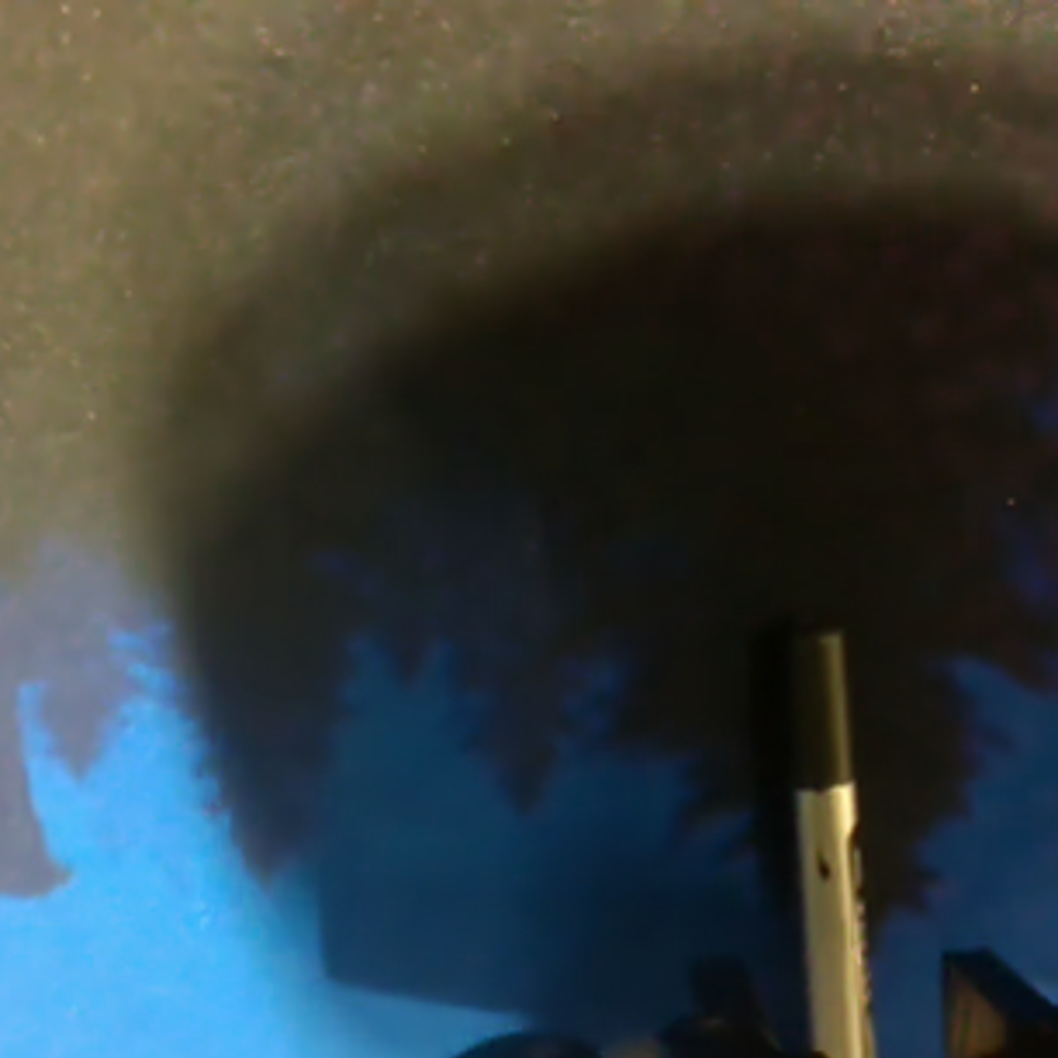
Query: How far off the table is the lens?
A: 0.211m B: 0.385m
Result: A
